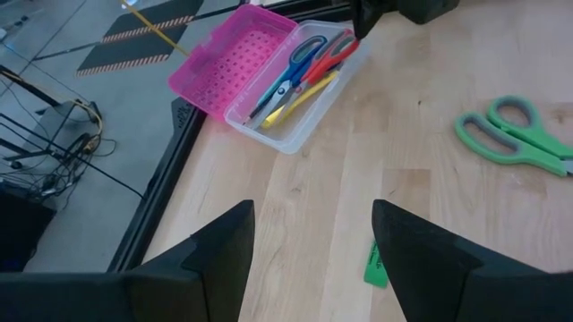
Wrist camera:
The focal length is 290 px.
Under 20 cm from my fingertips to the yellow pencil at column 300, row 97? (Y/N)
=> N
